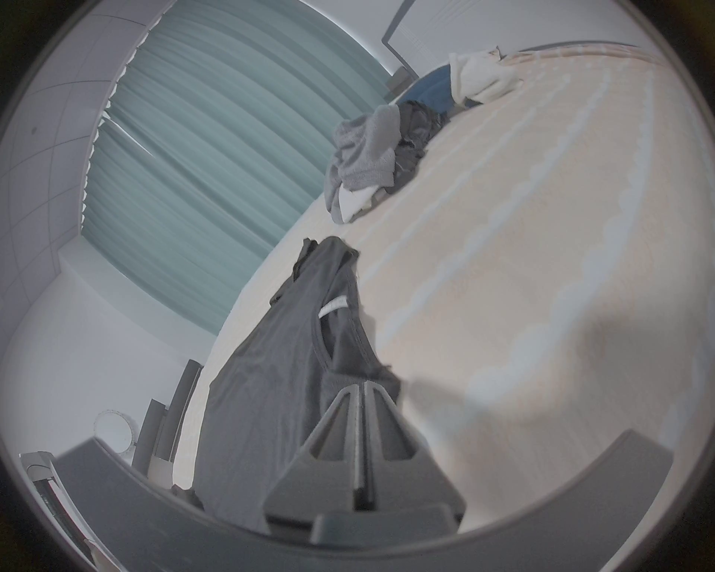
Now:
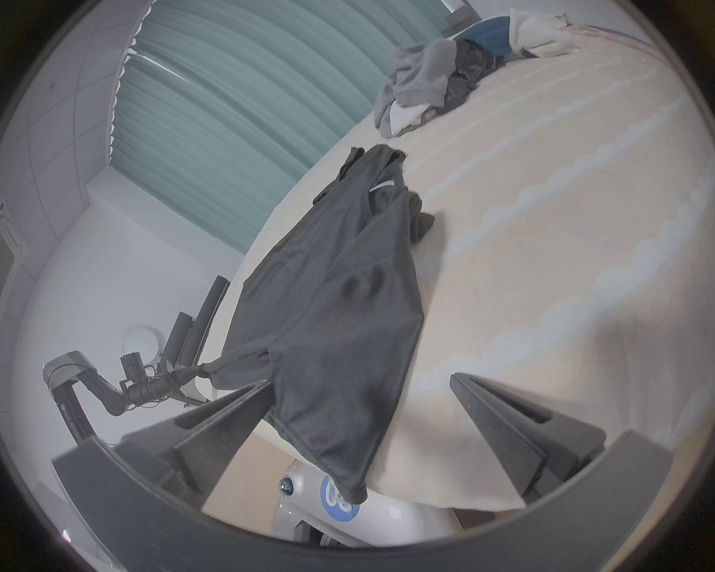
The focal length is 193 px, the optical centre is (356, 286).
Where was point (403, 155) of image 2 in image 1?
[356, 254]
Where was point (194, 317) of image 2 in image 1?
[167, 405]
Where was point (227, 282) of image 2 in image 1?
[199, 367]
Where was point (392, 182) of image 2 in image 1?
[345, 300]
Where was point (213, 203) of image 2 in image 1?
[181, 283]
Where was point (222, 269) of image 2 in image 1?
[194, 351]
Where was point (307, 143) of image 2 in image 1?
[270, 222]
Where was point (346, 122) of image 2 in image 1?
[305, 199]
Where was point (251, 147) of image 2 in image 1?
[216, 227]
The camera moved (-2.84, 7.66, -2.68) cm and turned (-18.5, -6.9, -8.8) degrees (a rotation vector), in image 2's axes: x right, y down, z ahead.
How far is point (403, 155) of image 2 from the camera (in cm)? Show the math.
Same point in image 1: (356, 254)
Lens distortion: too large to triangulate
Estimated depth ≈ 24.8 cm
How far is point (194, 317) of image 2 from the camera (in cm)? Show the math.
Same point in image 1: (167, 405)
Lens distortion: too large to triangulate
Estimated depth ≈ 189.7 cm
